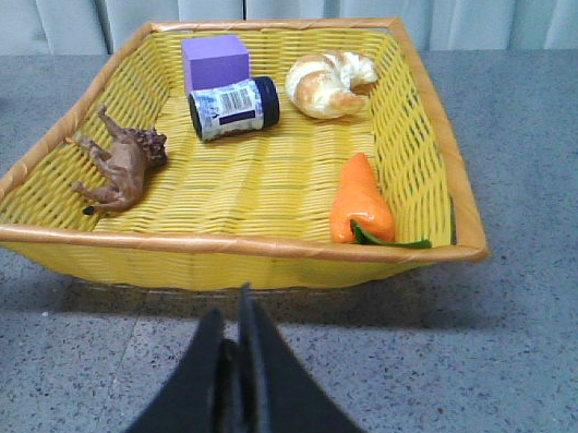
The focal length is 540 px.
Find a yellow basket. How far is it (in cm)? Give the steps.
Pixel: (232, 214)
Opposite edges: (20, 159), (458, 150)
Span in the image = √((458 − 20)² + (159 − 150)²) = 438 px
Physical span ≈ 30.0 cm
Distance = focal length × physical span ÷ span in the image = 540 × 30.0 ÷ 438 = 37.0 cm
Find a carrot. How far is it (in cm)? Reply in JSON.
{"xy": [361, 203], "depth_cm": 34.4}
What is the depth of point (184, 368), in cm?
8.8
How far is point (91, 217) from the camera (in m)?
0.408
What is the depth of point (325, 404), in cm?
7.7
